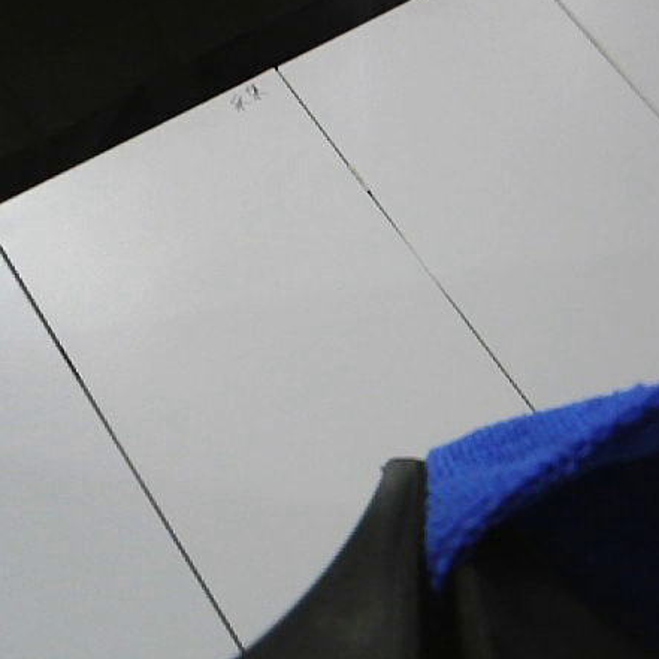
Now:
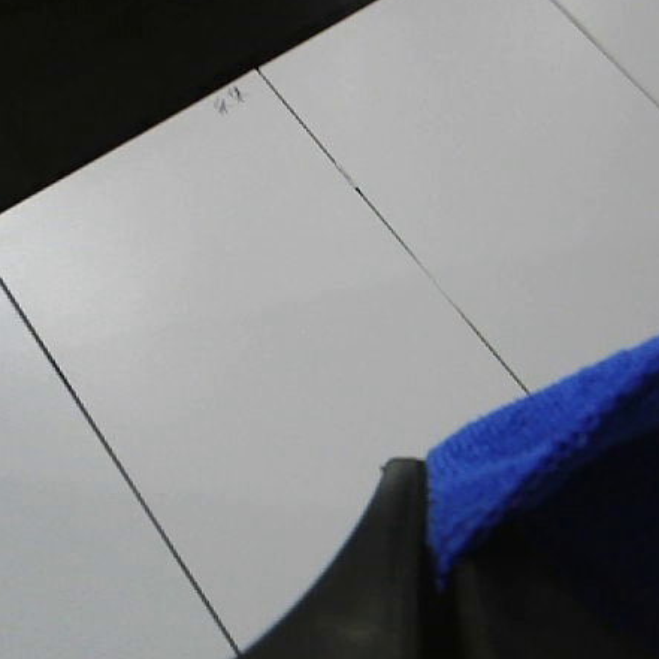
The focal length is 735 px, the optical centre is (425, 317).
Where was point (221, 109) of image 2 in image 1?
[238, 106]
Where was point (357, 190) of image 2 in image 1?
[369, 193]
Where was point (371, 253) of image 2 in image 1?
[380, 256]
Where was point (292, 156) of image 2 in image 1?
[305, 154]
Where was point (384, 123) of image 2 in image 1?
[398, 126]
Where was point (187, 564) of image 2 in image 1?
[188, 554]
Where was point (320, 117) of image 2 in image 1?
[335, 116]
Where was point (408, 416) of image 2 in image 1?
[409, 419]
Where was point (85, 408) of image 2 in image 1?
[93, 396]
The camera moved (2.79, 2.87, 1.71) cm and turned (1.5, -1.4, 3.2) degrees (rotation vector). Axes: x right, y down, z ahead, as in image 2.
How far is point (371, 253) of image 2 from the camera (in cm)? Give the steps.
In image 1: (380, 256)
Lens distortion: small
Corrected for the turn = (380, 256) rotated by (-1.5, 1.4, -3.2) degrees = (395, 277)
Shift in x = 395 - 371 = 24 px
Pixels from centre = 395 - 425 = -30 px
Depth = (focal length * move right - pixels from centre * move ahead) / shift = (735 * 2.79 - (-30) * 1.71) / 24 = (2050.65 - (-51.3)) / 24 = 2101.95 / 24 = 87.6 cm
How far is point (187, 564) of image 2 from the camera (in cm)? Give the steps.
In image 1: (188, 554)
Lens distortion: small
Corrected for the turn = (188, 554) rotated by (-1.5, 1.4, -3.2) degrees = (220, 586)
Shift in x = 220 - 187 = 33 px
Pixels from centre = 220 - 425 = -205 px
Depth = (focal length * move right - pixels from centre * move ahead) / shift = (735 * 2.79 - (-205) * 1.71) / 33 = (2050.65 - (-350.55)) / 33 = 2401.2 / 33 = 72.8 cm
